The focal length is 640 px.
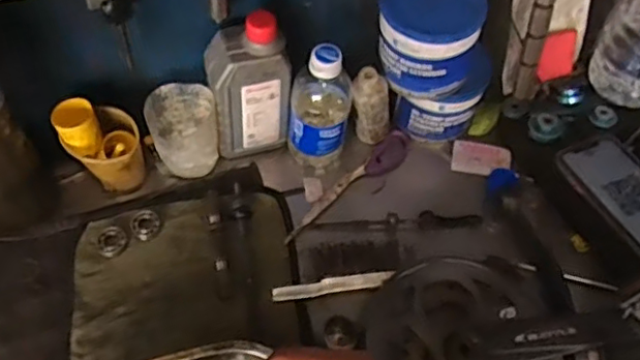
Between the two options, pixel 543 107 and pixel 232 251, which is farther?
pixel 543 107

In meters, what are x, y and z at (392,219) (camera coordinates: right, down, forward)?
(0.078, 0.043, 0.690)

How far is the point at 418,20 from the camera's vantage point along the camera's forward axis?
62.0cm

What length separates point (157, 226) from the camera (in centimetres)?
66.4

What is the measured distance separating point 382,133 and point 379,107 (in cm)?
5.3

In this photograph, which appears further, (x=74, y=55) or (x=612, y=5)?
(x=612, y=5)

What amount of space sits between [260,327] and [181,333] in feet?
0.25

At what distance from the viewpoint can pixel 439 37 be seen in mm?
613

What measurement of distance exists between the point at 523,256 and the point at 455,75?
20.2cm

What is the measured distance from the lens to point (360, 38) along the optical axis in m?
0.75

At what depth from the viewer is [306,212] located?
0.70 m

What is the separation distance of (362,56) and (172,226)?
0.30 metres

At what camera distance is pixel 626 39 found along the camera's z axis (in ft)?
2.28

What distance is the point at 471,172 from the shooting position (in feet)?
2.41

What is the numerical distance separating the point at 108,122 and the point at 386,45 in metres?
0.30

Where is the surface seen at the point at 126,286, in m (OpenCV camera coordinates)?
(-0.193, 0.106, 0.633)

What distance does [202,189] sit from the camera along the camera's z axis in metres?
0.69

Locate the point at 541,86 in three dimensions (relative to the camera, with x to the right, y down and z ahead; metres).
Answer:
(0.253, -0.107, 0.733)

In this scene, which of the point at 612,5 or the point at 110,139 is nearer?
the point at 110,139

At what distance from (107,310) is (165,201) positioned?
0.13 meters

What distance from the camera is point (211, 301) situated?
0.63m
